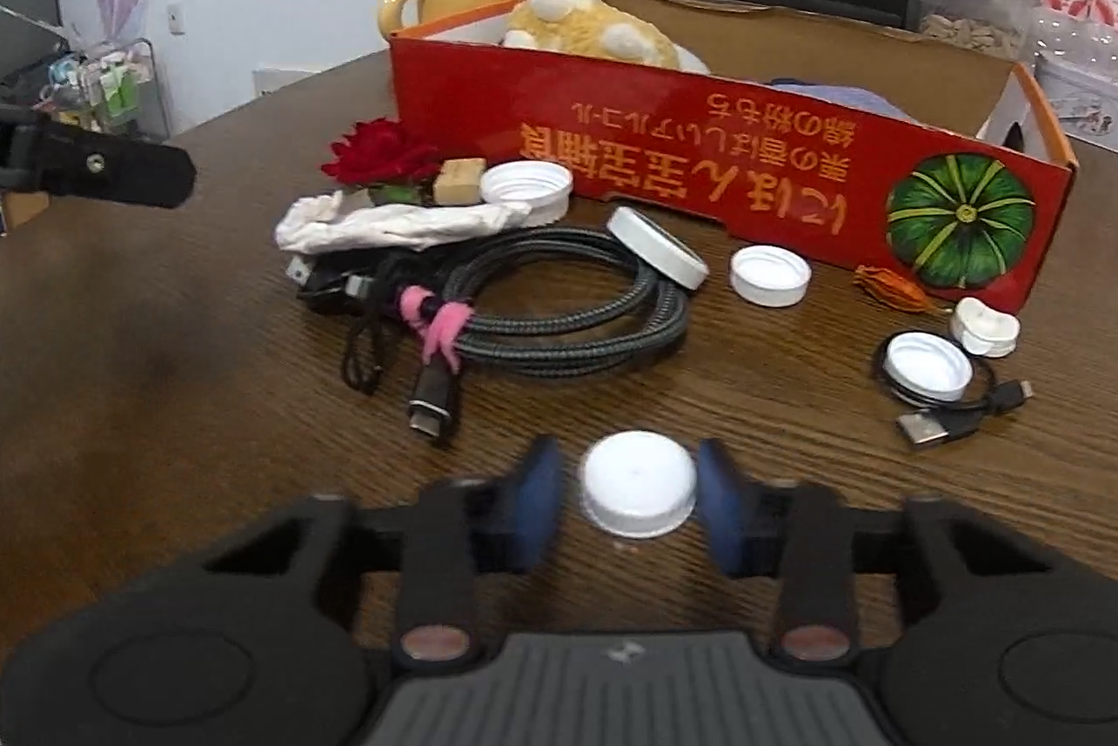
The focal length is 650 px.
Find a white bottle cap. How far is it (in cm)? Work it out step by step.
Pixel: (765, 274)
Edge pixels: (731, 276), (811, 276)
Apparent size = 811 − 731 = 80 px
True size ≈ 3.1 cm
Distance = focal length × true size ÷ apparent size = 650 × 3.1 ÷ 80 = 25.2 cm
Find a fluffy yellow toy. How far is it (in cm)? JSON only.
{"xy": [562, 19], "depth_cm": 32.3}
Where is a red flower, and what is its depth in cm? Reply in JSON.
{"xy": [373, 152], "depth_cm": 28.5}
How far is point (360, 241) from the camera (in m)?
0.212
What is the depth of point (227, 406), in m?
0.184
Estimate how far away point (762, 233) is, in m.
0.270
